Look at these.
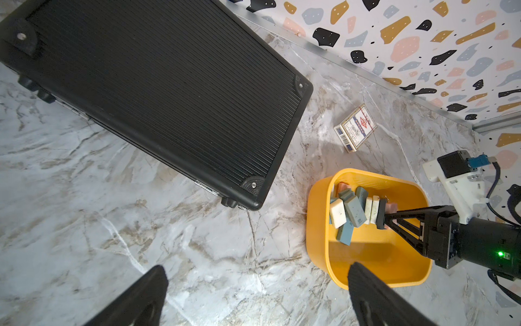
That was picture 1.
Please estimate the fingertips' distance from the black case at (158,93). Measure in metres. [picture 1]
Around 0.200 m.

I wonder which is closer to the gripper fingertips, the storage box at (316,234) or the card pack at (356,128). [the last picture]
The storage box.

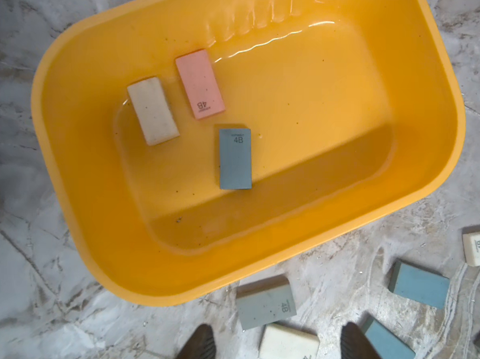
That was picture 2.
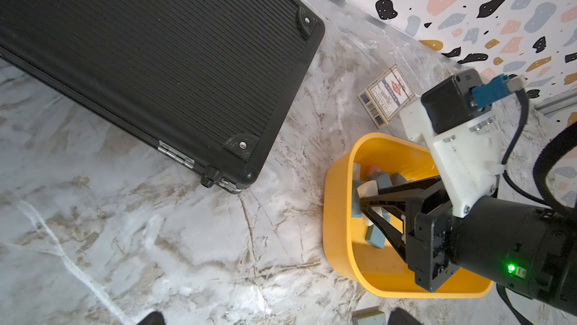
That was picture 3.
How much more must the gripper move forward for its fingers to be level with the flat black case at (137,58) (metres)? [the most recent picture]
Around 0.141 m.

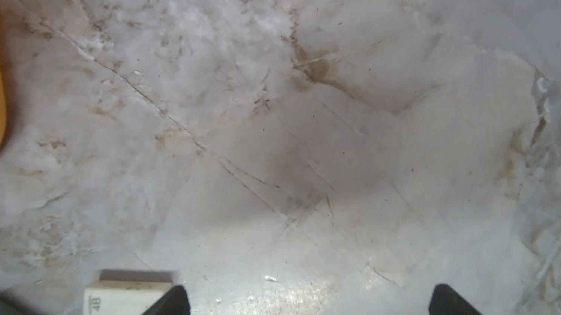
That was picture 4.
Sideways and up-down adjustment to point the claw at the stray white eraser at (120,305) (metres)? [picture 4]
Left by 0.105 m, down by 0.043 m.

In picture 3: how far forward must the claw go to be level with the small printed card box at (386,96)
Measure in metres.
Around 0.302 m.

